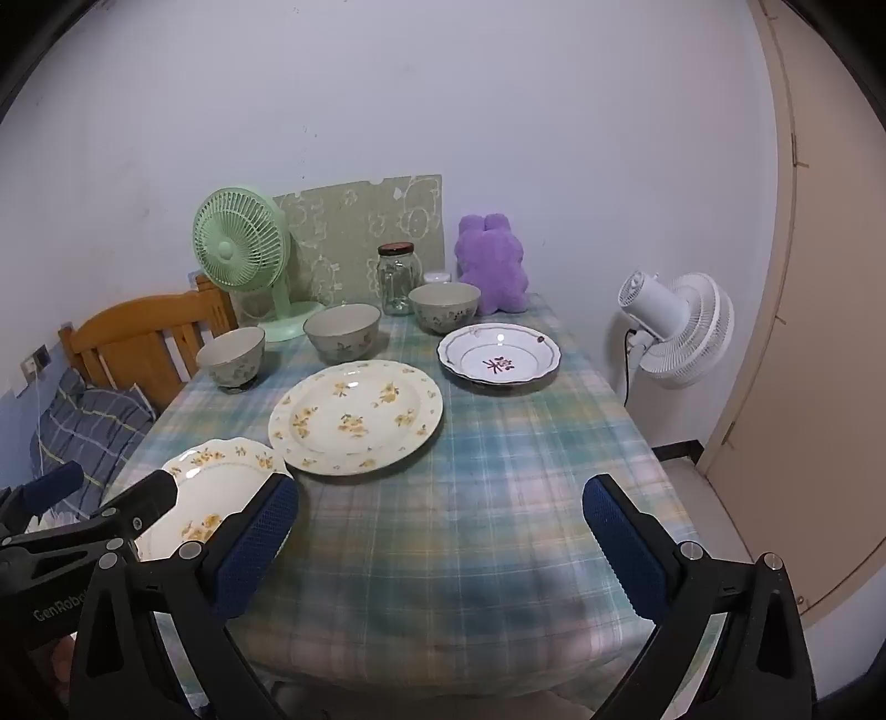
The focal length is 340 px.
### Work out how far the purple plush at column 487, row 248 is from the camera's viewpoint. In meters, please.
0.63 meters from the camera.

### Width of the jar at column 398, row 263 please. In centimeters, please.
8 centimeters or so.

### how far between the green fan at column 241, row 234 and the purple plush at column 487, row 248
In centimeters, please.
roughly 45 centimeters

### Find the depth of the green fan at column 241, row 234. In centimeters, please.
About 46 centimeters.

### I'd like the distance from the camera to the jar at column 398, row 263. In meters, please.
Close to 0.62 meters.

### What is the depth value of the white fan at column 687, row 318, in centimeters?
Roughly 59 centimeters from the viewpoint.

